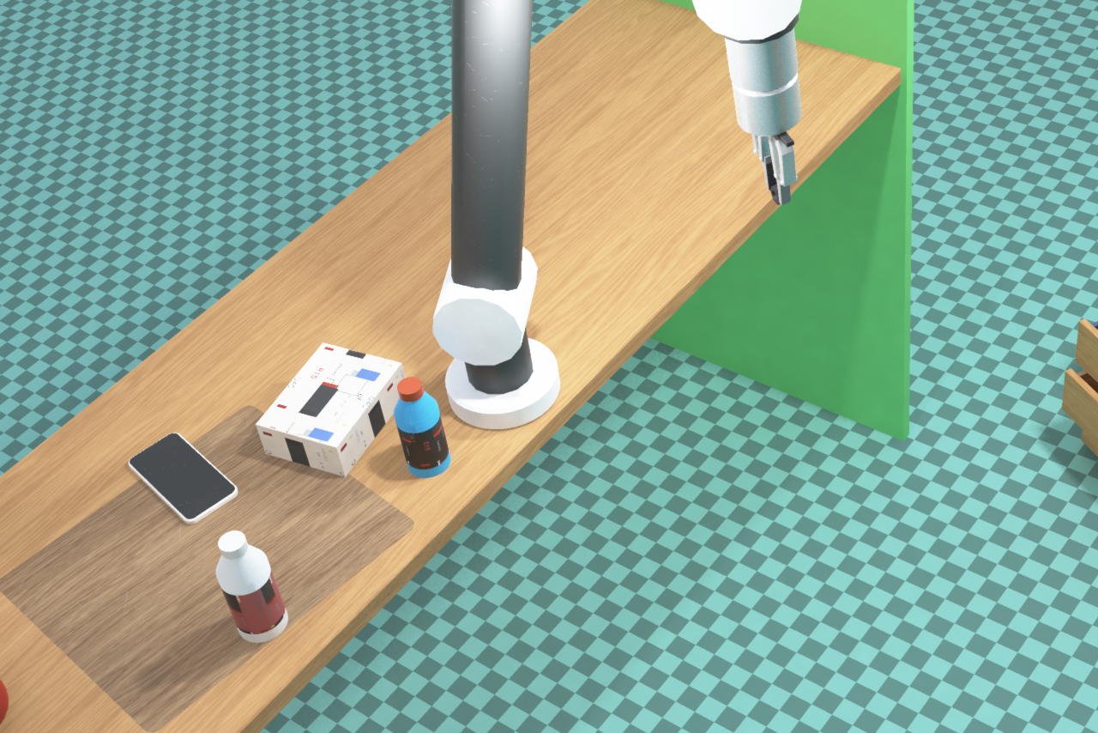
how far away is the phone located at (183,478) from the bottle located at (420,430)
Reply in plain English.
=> Looks like 33 cm.
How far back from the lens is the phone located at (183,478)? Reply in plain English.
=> Roughly 214 cm from the viewpoint.
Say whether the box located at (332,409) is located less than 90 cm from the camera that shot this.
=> No.
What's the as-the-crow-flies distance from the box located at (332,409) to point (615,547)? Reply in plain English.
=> I get 102 cm.
